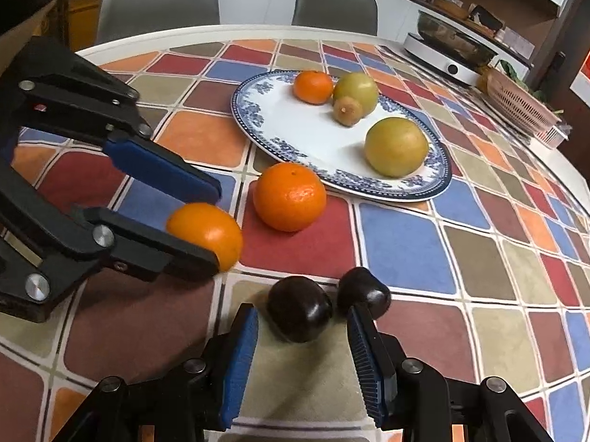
Which is nearer to the camera, would you say: the dark purple round fruit @ [299, 307] or the blue-and-white plate?

The dark purple round fruit

Teleop here, how wide is the orange-coloured fruit @ [288, 193] so I can set the jaws? (in cm)

3.8 centimetres

Which is further off, the orange-coloured fruit @ [288, 193] or the yellow fruit @ [396, 146]?

The yellow fruit

How wide must the gripper open to fit around the dark purple round fruit @ [299, 307]? (in cm)

2.6 centimetres

Judging from the image, how far is the blue-and-white plate @ [291, 129] from the dark purple round fruit @ [299, 307]? (in cm)

16.6 centimetres

